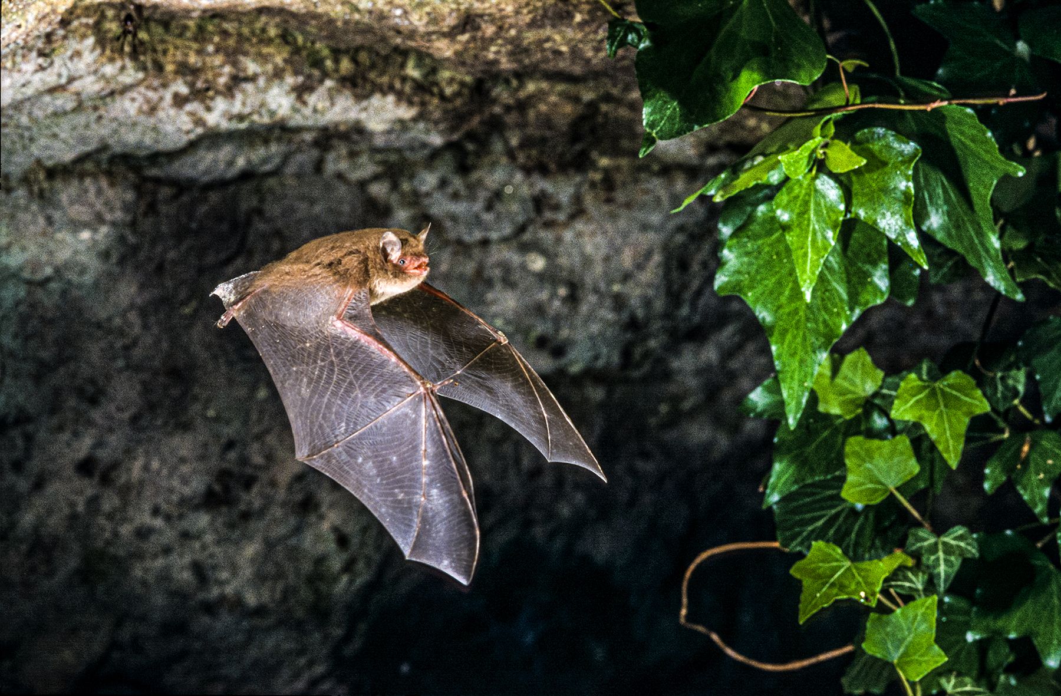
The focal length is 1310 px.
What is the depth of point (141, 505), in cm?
56.8
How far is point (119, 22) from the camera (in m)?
0.493
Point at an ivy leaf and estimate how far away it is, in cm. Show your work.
Location: (790, 303)
Endpoints: (768, 204), (794, 426)
Apparent span = √((794 − 768)² + (426 − 204)²) = 224 px
True span ≈ 7.3 cm
Distance from the camera = focal length × true span / apparent span = 1310 × 7.3 / 224 = 42.7 cm
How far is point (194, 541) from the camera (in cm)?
57.4
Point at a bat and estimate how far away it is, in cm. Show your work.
Location: (391, 382)
Endpoints: (286, 258), (477, 557)
Apparent span = √((477 − 286)² + (557 − 258)²) = 355 px
True span ≈ 11.7 cm
Distance from the camera = focal length × true span / apparent span = 1310 × 11.7 / 355 = 43.2 cm
